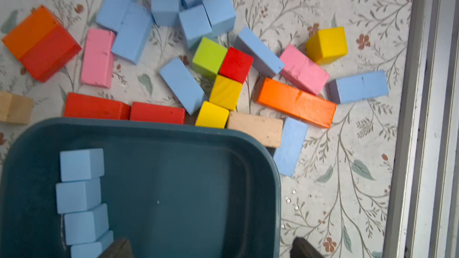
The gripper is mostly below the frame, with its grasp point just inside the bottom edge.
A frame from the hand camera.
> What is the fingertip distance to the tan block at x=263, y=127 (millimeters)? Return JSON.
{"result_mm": 140}
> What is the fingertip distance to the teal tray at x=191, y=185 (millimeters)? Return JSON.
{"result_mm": 144}
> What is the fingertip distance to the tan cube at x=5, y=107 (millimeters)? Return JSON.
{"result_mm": 250}
